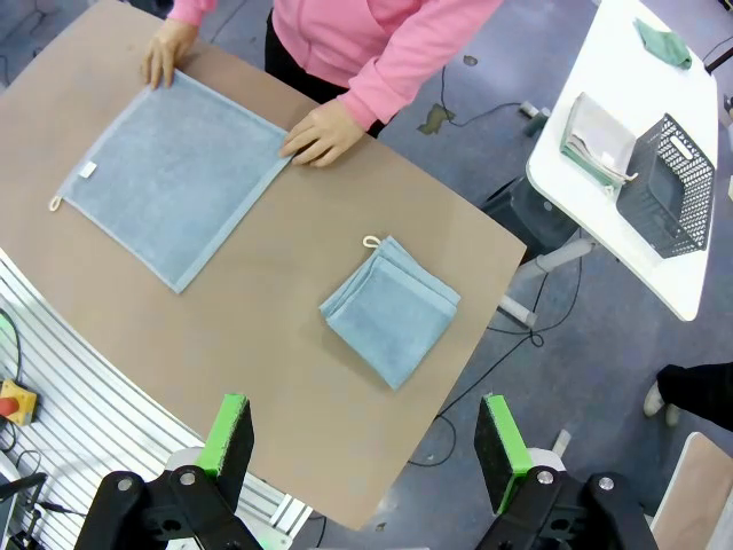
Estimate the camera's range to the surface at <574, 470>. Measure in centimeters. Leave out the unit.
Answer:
158.6
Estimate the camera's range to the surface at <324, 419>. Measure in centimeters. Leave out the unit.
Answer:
63.1
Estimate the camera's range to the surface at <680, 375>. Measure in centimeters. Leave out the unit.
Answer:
152.2
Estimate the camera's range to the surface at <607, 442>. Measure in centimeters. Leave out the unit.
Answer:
163.7
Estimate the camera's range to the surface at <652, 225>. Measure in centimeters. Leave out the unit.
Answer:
76.5
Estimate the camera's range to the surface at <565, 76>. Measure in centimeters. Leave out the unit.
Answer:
204.4
